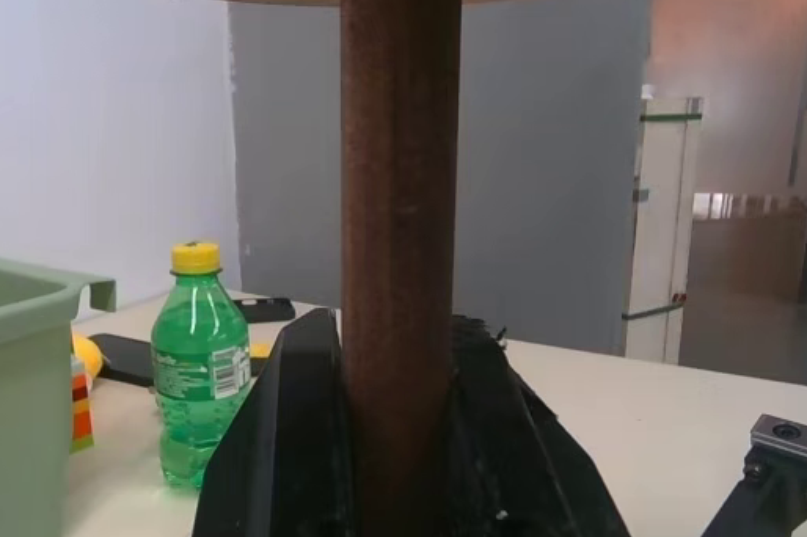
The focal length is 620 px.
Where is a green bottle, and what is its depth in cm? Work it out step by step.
Pixel: (201, 365)
Opposite edges: (154, 370), (249, 362)
Apparent size = sqrt((249 - 154)^2 + (370 - 362)^2) = 95 px
Physical size: about 5.9 cm
Depth = focal length * physical size / apparent size = 620 * 5.9 / 95 = 38.5 cm
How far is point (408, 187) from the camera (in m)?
0.065
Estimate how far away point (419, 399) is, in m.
0.068
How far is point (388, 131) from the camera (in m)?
0.066
